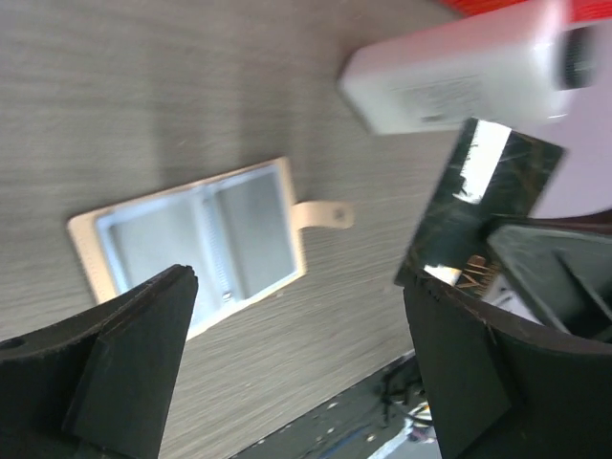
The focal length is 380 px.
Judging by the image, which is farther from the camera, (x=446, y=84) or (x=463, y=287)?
(x=446, y=84)

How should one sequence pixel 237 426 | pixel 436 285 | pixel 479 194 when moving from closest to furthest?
pixel 436 285, pixel 479 194, pixel 237 426

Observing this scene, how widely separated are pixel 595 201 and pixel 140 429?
72.1 centimetres

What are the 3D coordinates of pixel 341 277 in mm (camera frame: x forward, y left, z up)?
(371, -34, -45)

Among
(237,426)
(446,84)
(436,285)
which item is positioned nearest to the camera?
(436,285)

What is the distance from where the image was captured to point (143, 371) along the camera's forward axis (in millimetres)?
102

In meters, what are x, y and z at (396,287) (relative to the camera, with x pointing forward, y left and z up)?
(0.441, -0.105, -0.065)

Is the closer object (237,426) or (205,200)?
(205,200)

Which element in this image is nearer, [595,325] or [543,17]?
[595,325]

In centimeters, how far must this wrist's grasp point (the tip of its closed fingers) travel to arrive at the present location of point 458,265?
8.4

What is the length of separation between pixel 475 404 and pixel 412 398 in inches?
17.41

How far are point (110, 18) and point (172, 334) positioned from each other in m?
0.185

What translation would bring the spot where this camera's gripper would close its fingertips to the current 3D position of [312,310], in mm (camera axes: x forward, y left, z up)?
(198, -8, -54)

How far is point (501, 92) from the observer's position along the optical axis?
9.96 inches

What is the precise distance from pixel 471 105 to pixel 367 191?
13.1 cm

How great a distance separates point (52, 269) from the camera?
0.666ft

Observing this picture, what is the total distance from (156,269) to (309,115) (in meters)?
0.173

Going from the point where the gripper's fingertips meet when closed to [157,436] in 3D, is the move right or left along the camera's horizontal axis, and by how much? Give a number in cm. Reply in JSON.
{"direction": "left", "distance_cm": 4.1}

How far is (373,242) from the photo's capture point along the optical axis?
398 mm

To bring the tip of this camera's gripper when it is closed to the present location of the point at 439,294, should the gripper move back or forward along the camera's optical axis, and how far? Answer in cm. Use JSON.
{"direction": "back", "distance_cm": 3.6}

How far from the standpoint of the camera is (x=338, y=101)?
0.336 meters

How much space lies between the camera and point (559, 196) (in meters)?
0.633

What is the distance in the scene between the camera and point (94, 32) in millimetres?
202

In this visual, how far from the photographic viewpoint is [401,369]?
463 millimetres

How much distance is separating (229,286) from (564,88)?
0.864 feet

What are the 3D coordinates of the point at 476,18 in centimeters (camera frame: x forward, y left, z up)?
(25.4, -11.6, 14.6)

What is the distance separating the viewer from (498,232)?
0.571ft
